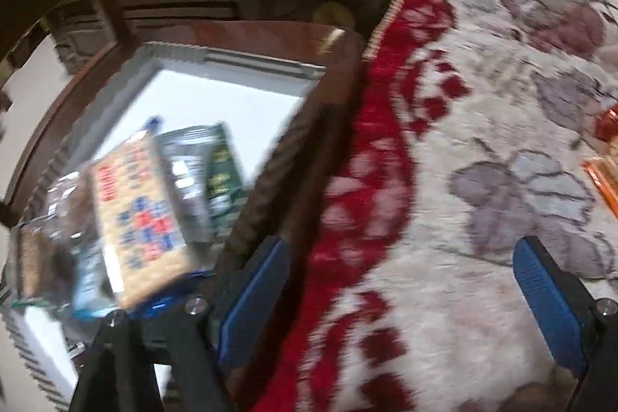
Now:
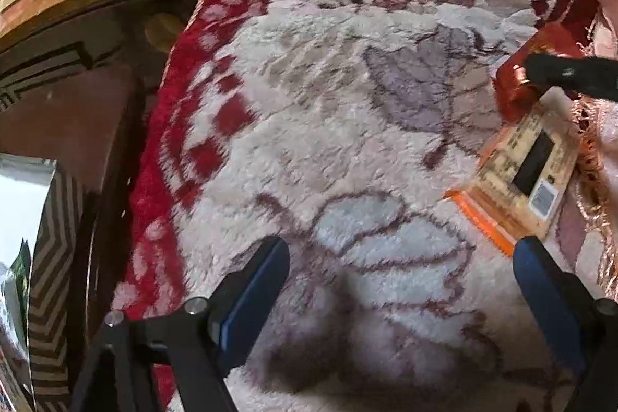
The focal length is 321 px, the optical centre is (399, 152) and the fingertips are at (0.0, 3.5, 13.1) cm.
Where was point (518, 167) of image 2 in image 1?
out of view
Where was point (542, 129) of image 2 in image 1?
out of view
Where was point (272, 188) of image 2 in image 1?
[483, 136]
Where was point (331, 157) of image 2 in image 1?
[520, 128]
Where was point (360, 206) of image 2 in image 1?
[536, 158]
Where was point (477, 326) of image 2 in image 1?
[601, 236]
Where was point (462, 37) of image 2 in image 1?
[588, 80]
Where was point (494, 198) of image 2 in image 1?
[610, 170]
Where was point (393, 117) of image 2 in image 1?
[551, 116]
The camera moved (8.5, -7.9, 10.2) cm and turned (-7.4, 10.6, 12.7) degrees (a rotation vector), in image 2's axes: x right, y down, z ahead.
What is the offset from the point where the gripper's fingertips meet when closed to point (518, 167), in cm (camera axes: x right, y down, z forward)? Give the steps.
Same point in image 1: out of view, so can't triangulate
Depth ≈ 18.4 cm
Right of the camera ≈ 7.1 cm
Down from the camera ≈ 0.9 cm
Offset = (right, down, depth) - fingertips = (7.1, 0.9, 18.4) - (0.0, 3.5, 13.1) = (7.1, -2.6, 5.3) cm
Between the fingers? no
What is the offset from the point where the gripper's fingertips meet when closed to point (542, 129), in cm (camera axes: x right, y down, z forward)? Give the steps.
Same point in image 1: out of view, so can't triangulate
Depth ≈ 21.0 cm
Right of the camera ≈ 10.1 cm
Down from the camera ≈ -1.6 cm
Offset = (right, down, depth) - fingertips = (10.1, -1.6, 21.0) - (0.0, 3.5, 13.1) = (10.1, -5.1, 7.9) cm
Between the fingers? no
